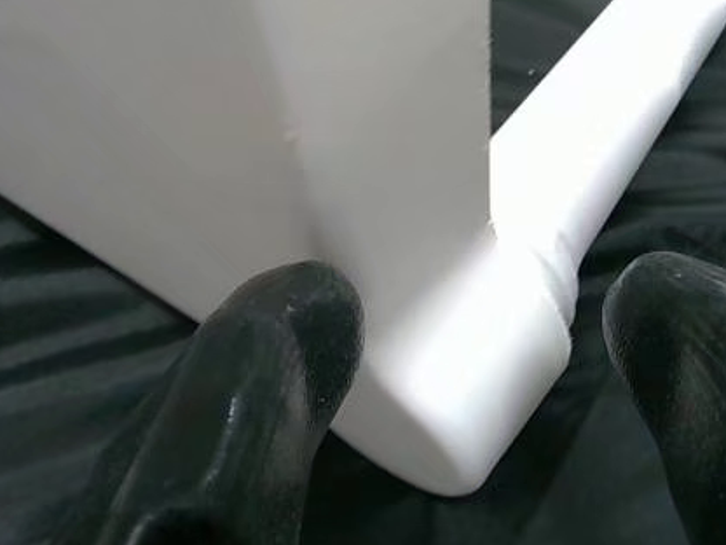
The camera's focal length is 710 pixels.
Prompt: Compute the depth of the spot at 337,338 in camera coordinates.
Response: Approximately 9.0 cm

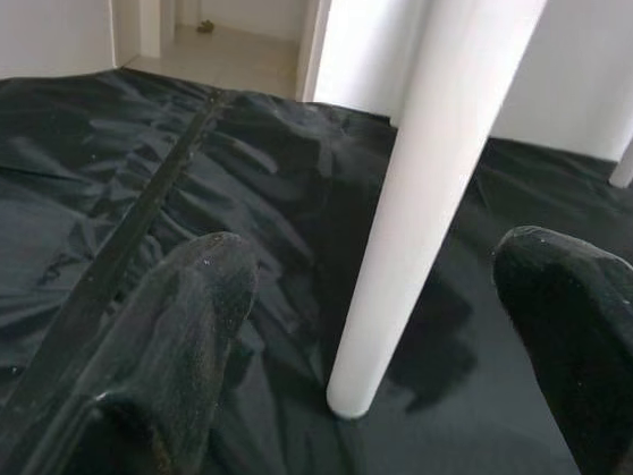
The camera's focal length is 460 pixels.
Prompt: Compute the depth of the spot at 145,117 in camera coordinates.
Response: Approximately 49.2 cm

